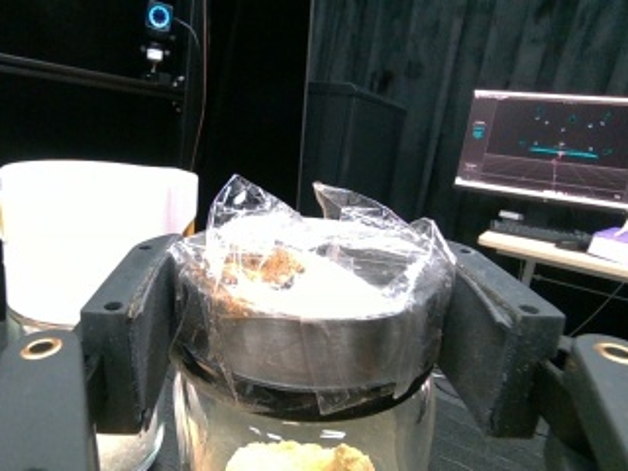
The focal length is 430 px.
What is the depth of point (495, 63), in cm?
173.2
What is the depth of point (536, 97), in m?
1.453
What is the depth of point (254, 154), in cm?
140.5
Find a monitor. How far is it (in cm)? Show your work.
Pixel: (570, 150)
Edges: (564, 202), (573, 95)
Apparent size = √((573 − 564)² + (202 − 95)²) = 107 px
Actual size ≈ 35.7 cm
Distance from the camera = focal length × actual size ÷ apparent size = 430 × 35.7 ÷ 107 = 143.5 cm
